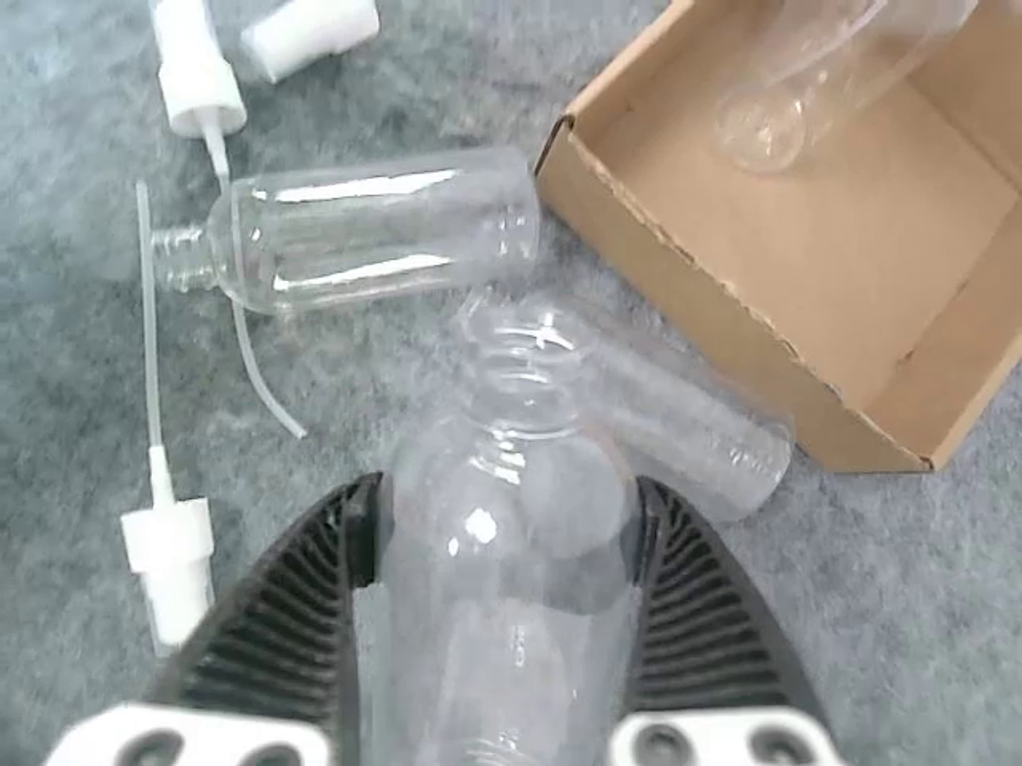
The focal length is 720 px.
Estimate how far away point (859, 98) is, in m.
0.290
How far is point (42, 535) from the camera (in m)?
0.211
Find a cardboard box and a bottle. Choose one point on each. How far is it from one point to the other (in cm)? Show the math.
Cardboard box: at (850, 283), depth ≈ 28.5 cm
Bottle: at (313, 238), depth ≈ 24.0 cm
Offset across the image ≈ 19.9 cm
Depth offset = 28.5 - 24.0 = 4.5 cm
Distance = √(offset across the image² + depth offset²) = √(19.9² + 4.5²) = 20.4 cm
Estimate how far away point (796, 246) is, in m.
0.283
